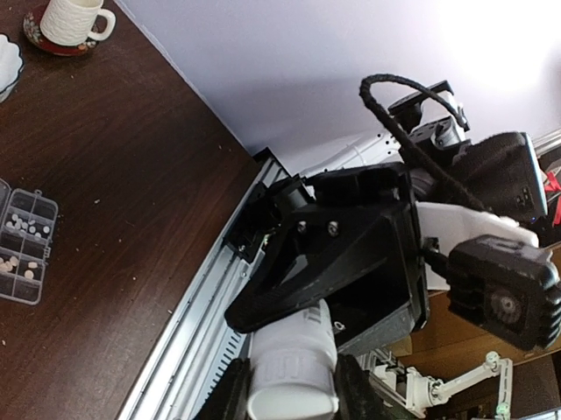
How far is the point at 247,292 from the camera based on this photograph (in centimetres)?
12.2

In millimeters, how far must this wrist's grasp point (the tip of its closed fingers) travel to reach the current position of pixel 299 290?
31

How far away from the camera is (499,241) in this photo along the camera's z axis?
10.4cm

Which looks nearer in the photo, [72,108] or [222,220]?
[72,108]

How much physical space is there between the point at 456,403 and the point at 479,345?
0.906 m

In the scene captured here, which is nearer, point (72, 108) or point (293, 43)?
point (72, 108)

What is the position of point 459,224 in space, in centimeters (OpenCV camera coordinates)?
(8.4, 0.3, 12.9)

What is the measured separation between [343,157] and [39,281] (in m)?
0.484

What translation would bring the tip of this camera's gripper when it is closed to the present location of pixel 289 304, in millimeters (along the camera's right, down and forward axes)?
(-1, -20, 17)

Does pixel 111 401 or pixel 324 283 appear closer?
pixel 324 283

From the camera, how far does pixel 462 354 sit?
2.057 meters

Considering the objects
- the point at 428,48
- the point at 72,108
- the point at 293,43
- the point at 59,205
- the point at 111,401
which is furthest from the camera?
the point at 293,43

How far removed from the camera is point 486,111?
526mm

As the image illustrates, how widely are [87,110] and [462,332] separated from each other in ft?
9.476

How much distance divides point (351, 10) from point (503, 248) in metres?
0.582

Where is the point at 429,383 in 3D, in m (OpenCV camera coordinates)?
(0.450, 0.530, 0.774)

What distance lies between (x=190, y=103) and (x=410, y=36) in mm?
482

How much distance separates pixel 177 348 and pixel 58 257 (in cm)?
19.9

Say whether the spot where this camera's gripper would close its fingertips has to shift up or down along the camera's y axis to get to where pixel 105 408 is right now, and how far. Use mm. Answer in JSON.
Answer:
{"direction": "down", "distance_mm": 168}

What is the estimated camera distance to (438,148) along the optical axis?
8.65 inches

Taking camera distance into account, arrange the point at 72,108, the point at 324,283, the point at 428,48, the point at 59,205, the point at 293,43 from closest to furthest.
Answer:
the point at 324,283 < the point at 59,205 < the point at 72,108 < the point at 428,48 < the point at 293,43

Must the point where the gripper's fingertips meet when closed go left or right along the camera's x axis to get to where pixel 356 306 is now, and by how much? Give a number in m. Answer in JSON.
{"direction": "right", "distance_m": 0.034}

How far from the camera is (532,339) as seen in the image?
7.7 cm

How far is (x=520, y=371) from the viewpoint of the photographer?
206.8cm

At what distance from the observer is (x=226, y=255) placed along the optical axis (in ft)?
1.652

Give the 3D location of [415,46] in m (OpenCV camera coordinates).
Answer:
(0.260, -0.352, 0.495)

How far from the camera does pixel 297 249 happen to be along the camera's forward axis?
0.508ft
